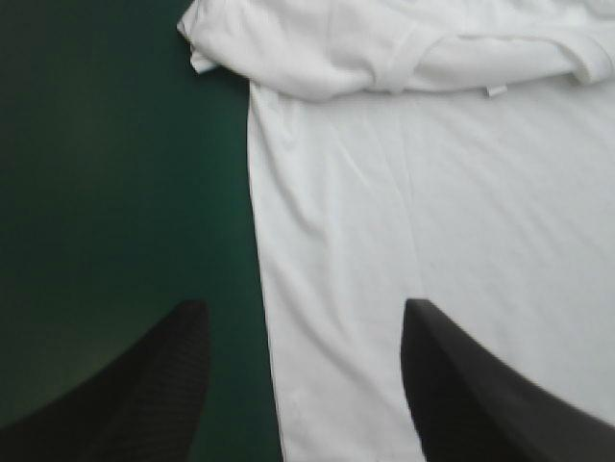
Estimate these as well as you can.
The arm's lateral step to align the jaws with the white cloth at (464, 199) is 5.1 inches right.
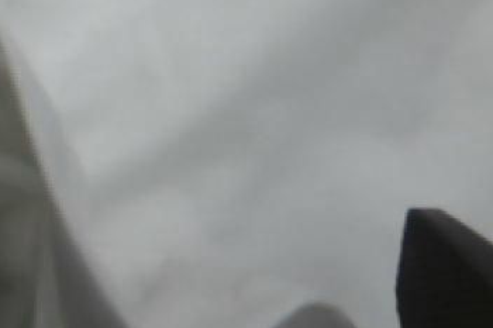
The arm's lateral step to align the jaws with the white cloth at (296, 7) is 0.9 inches right.
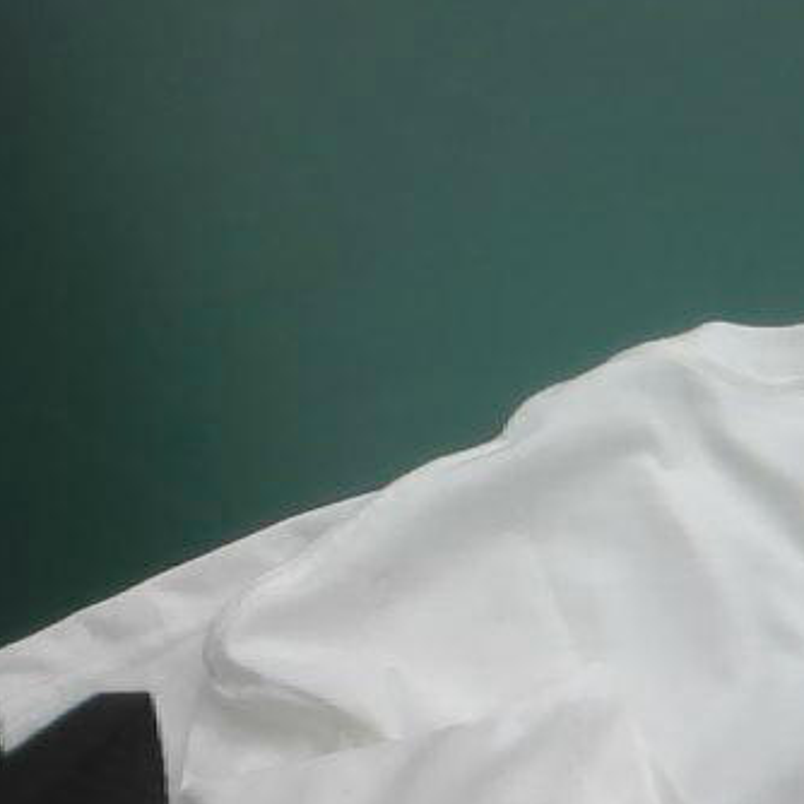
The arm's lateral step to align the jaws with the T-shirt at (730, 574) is 2.2 inches right.
